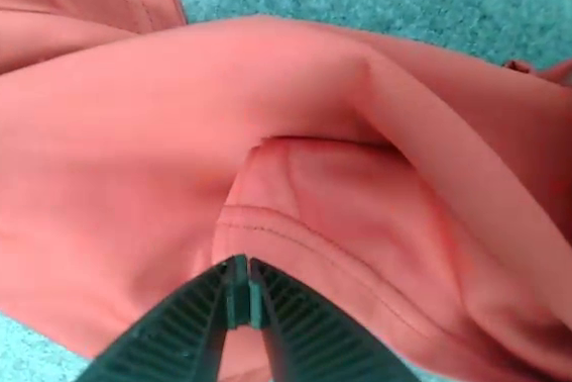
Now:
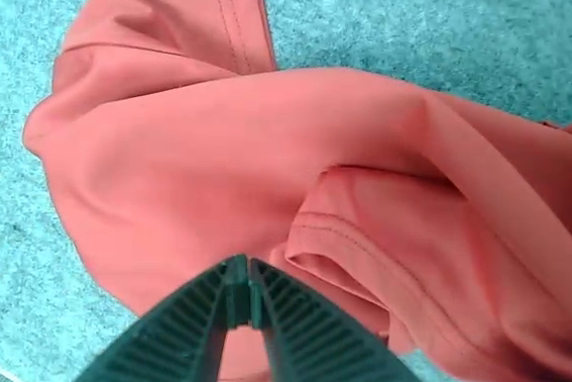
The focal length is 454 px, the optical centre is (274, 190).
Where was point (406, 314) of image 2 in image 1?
[359, 309]
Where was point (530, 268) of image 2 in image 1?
[498, 254]
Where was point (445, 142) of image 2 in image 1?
[394, 113]
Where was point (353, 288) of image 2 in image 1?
hidden
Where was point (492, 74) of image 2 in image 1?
[451, 5]
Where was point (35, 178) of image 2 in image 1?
out of view
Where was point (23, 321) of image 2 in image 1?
out of view
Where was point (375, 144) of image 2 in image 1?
[311, 113]
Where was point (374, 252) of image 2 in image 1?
[317, 246]
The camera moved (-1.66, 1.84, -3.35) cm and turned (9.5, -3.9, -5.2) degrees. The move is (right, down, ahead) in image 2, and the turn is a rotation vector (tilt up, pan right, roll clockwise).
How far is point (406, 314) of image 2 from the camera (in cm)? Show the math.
Match in image 1: (359, 309)
Lens distortion: small
Without the rotation = (359, 309) rotated by (-9.5, 3.9, 5.2) degrees = (382, 406)
Parallax in y = 406 - 314 = 92 px
Pixels from centre = 406 - 190 = 216 px
Depth = (focal length × move down - pixels from centre × move ahead) / parallax = (454 × 1.84 - 216 × (-3.35)) / 92 = (835.36 - (-723.6)) / 92 = 1558.96 / 92 = 16.9 cm
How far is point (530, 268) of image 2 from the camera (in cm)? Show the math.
Match in image 1: (498, 254)
Lens distortion: small
Without the rotation = (498, 254) rotated by (-9.5, 3.9, 5.2) degrees = (538, 361)
Parallax in y = 361 - 268 = 93 px
Pixels from centre = 361 - 190 = 171 px
Depth = (focal length × move down - pixels from centre × move ahead) / parallax = (454 × 1.84 - 171 × (-3.35)) / 93 = (835.36 - (-572.85)) / 93 = 1408.21 / 93 = 15.1 cm
